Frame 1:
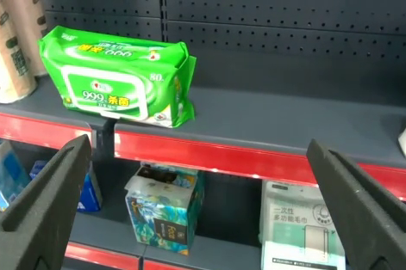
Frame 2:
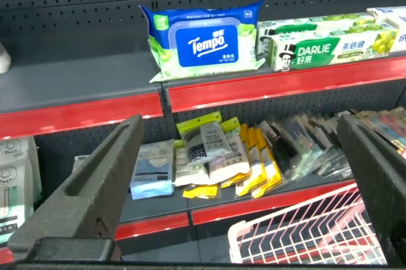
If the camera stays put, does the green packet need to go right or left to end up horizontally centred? left
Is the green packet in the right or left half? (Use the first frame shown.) left
